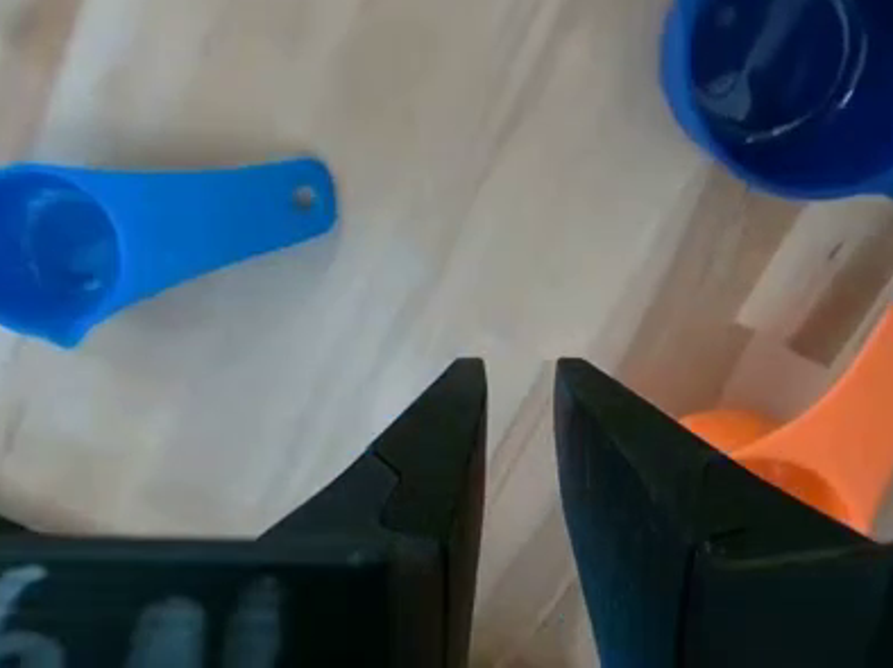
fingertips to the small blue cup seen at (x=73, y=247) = 0.230 m
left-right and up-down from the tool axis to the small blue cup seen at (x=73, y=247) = left by 0.157 m, then down by 0.032 m
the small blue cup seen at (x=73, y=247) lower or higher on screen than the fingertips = higher
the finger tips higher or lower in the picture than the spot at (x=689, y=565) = higher
